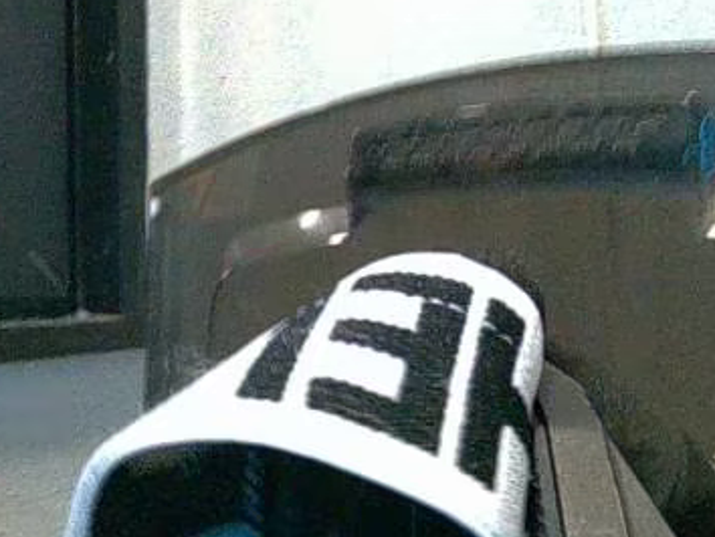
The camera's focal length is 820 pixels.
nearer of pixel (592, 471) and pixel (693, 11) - Pixel (592, 471).
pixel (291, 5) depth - 66.4 centimetres.
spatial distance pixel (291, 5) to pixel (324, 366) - 63.2 centimetres.
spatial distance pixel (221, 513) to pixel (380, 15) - 59.2 centimetres.
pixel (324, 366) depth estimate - 7.4 centimetres.
